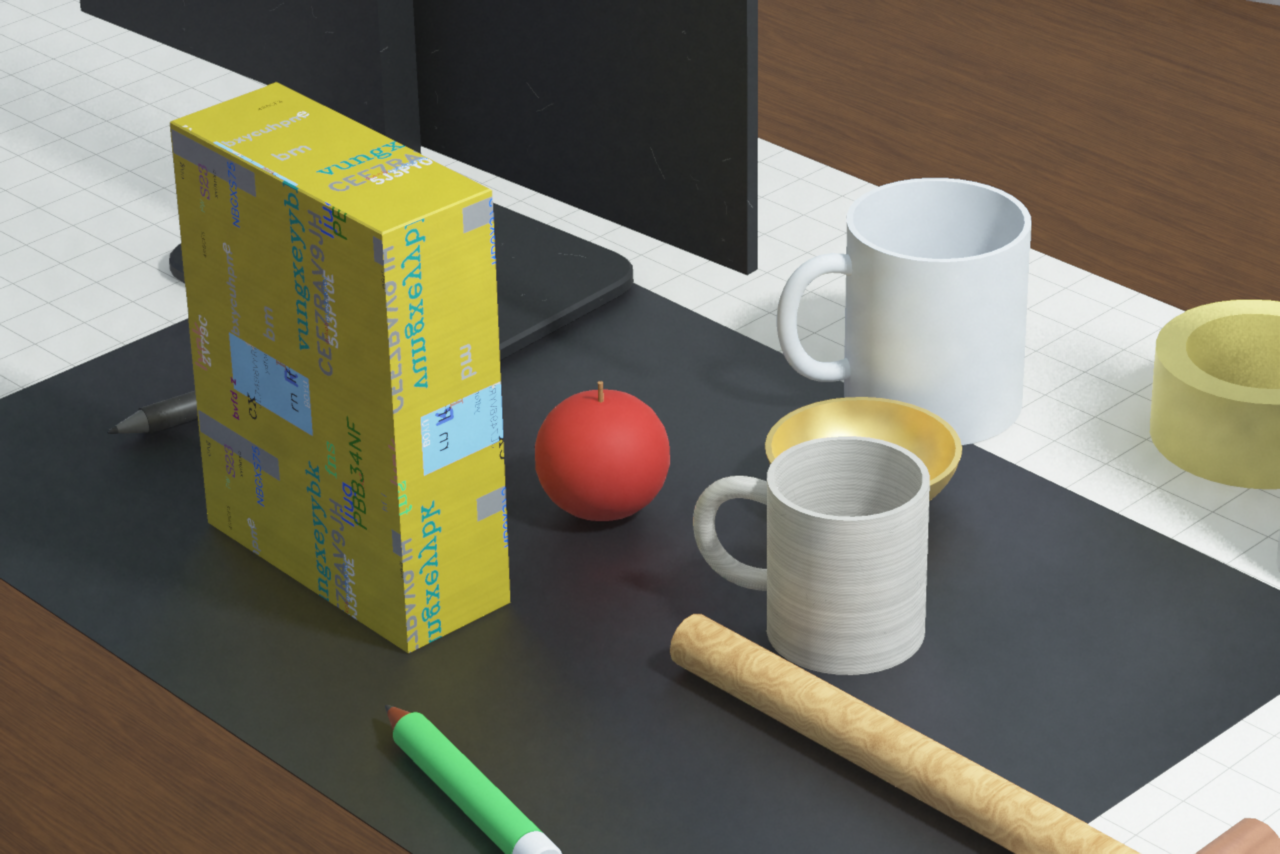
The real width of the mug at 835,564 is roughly 0.4 ft.
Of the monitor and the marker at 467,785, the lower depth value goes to the marker.
